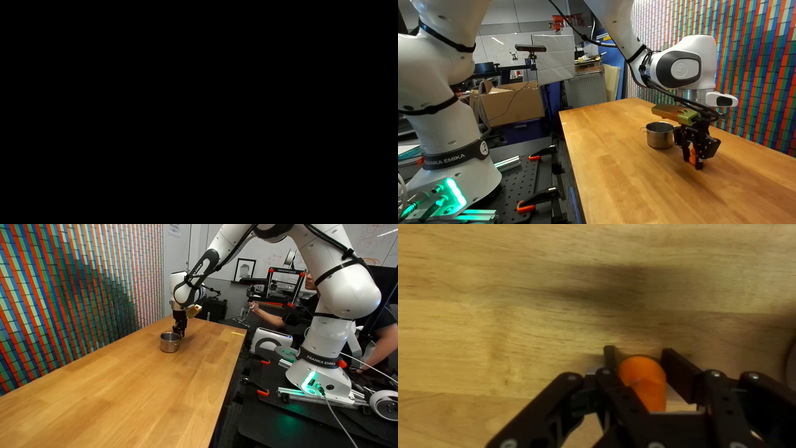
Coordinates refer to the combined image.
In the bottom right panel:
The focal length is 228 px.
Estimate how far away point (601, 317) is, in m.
0.16
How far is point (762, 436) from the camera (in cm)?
10.9
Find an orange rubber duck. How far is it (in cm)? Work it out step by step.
Position in the image: (642, 373)
Endpoints: (627, 358), (666, 401)
Size in pixels = sqrt((666 - 627)**2 + (401 - 358)**2) = 58 px
Actual size ~ 3.7 cm
Distance from the camera = focal length * actual size / size in pixels = 228 * 3.7 / 58 = 14.5 cm
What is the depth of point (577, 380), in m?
0.12
